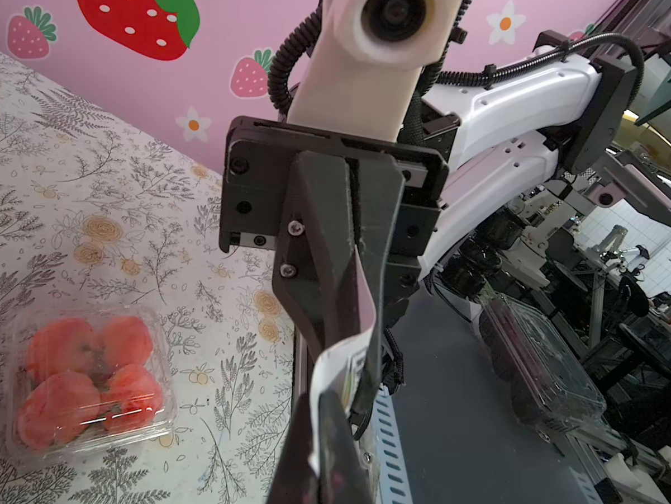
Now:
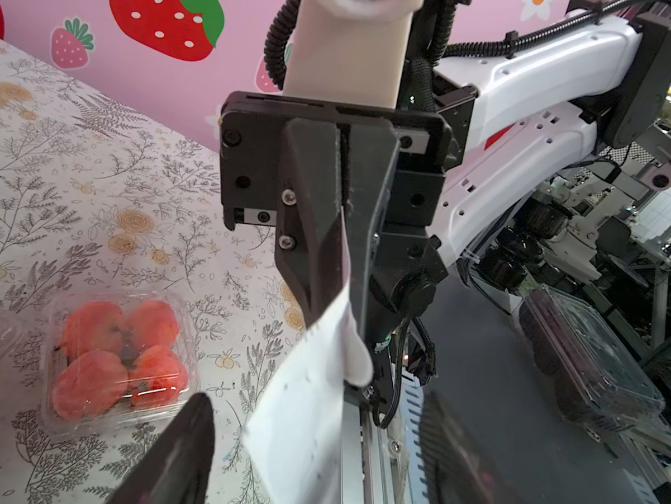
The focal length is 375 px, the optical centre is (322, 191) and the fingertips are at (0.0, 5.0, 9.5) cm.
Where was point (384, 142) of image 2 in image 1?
[391, 180]
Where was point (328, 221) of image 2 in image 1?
[344, 261]
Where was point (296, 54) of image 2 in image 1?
[307, 88]
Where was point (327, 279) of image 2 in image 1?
[344, 322]
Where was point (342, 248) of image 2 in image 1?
[360, 290]
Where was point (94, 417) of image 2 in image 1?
[64, 444]
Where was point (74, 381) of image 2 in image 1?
[42, 406]
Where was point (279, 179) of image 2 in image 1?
[285, 209]
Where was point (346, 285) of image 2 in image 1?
[367, 332]
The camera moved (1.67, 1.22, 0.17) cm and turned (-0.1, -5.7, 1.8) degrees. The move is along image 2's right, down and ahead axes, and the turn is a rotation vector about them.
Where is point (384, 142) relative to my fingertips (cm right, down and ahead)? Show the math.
Same point in image 1: (391, 180)
Lens distortion: small
With the camera's turn undone = (391, 180) rotated by (0.1, 5.7, -1.8) degrees = (430, 176)
Parallax in x = 430 − 384 = 46 px
Pixels from centre = 430 − 322 = 108 px
Depth = (focal length × move right − pixels from centre × move ahead) ÷ parallax = (375 × 1.67 − 108 × 0.17) ÷ 46 = (626.25 − 18.36) ÷ 46 = 607.89 ÷ 46 = 13.2 cm
Right of the camera = (x − centre x) × depth ÷ focal length = (384 − 322) × 13.2 ÷ 375 = 2.2 cm
Down from the camera = (y − centre y) × depth ÷ focal length = (142 − 191) × 13.2 ÷ 375 = -1.7 cm
From the fingertips = (right, down, depth) − fingertips = (2.2, -1.7, 13.2) − (0.0, 5.0, 9.5) = (2.2, -6.7, 3.7) cm
Between the fingers? no
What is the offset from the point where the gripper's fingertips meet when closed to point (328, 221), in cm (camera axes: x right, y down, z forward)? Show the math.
Same point in image 1: (344, 261)
Lens distortion: small
With the camera's turn undone = (344, 261) rotated by (0.1, 5.7, -1.8) degrees = (384, 260)
Parallax in x = 384 − 328 = 56 px
Pixels from centre = 384 − 322 = 62 px
Depth = (focal length × move right − pixels from centre × move ahead) ÷ parallax = (375 × 1.67 − 62 × 0.17) ÷ 56 = (626.25 − 10.54) ÷ 56 = 615.71 ÷ 56 = 11.0 cm
Right of the camera = (x − centre x) × depth ÷ focal length = (328 − 322) × 11.0 ÷ 375 = 0.2 cm
Down from the camera = (y − centre y) × depth ÷ focal length = (221 − 191) × 11.0 ÷ 375 = 0.9 cm
From the fingertips = (right, down, depth) − fingertips = (0.2, 0.9, 11.0) − (0.0, 5.0, 9.5) = (0.2, -4.1, 1.5) cm
Between the fingers? no
